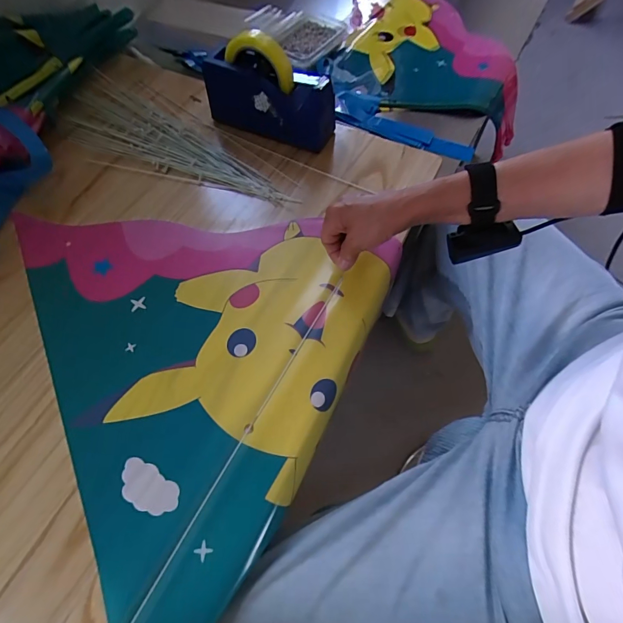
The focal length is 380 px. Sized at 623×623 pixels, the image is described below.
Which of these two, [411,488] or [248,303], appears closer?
[411,488]

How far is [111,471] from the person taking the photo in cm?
39.5

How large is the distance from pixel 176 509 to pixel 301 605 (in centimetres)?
14.8

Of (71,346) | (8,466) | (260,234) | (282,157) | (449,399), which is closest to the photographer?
(8,466)

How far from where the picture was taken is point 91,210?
1.857 ft

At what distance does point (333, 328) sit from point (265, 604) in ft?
0.93

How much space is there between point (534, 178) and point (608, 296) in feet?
0.64

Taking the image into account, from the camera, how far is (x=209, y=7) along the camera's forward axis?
992 millimetres

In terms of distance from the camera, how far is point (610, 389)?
27.2 centimetres

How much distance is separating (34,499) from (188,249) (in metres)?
0.33

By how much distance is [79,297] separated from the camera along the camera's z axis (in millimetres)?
490

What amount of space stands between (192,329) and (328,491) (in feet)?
1.71

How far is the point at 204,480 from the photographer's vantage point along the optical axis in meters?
0.39

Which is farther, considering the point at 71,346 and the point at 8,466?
the point at 71,346

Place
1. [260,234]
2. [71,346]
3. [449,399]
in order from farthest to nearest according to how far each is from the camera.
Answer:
1. [449,399]
2. [260,234]
3. [71,346]

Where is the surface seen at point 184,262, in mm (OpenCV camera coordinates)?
(-175, -67, 520)

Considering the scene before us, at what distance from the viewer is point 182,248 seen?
0.52 m

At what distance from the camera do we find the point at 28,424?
1.372 ft

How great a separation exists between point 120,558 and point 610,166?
1.828ft

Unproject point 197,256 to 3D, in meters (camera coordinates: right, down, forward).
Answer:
(-0.156, -0.075, 0.522)

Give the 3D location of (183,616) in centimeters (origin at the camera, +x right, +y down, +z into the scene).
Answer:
(-11.2, 26.7, 33.2)

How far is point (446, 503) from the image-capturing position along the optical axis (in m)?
0.39

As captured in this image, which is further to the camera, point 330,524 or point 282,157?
point 282,157
